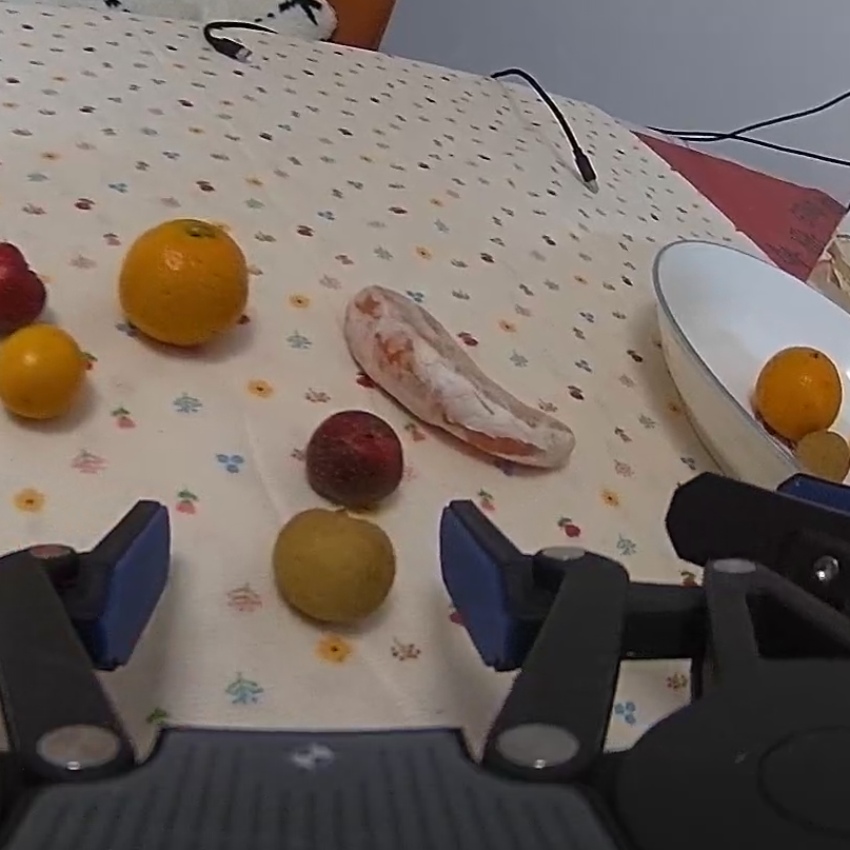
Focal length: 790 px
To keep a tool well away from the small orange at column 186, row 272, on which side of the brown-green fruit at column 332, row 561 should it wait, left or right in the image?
right
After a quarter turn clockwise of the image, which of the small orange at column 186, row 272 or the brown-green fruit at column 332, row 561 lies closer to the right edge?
the small orange
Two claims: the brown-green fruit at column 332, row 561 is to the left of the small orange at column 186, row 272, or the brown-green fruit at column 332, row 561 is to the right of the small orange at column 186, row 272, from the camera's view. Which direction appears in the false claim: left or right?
left
